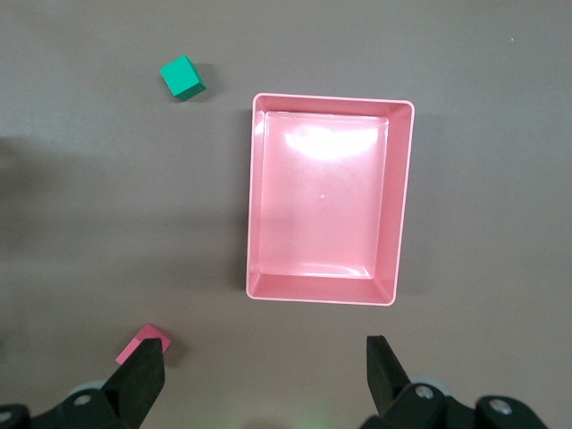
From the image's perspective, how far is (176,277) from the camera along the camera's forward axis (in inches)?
25.88

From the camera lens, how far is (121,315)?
0.672m

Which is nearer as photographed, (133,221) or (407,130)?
(407,130)

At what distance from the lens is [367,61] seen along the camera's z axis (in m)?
0.591

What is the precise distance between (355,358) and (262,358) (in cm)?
18.3

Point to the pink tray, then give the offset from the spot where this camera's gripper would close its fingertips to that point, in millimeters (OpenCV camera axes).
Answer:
(393, 197), offset (187, -91, 412)

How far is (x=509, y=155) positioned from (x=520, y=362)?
40.6cm

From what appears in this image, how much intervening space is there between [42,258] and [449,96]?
806mm

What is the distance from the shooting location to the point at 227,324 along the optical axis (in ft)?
2.200

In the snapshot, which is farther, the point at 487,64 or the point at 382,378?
the point at 487,64

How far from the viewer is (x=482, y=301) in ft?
2.147

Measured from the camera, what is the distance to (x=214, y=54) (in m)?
0.594

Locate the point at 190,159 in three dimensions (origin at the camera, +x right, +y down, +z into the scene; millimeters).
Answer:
(-175, -102, 623)

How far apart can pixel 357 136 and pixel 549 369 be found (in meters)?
0.594

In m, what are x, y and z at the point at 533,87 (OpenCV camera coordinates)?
(0.424, -0.223, 0.592)

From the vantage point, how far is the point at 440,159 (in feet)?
2.017

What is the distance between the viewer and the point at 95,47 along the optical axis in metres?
0.595

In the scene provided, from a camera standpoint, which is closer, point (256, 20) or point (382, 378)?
point (382, 378)
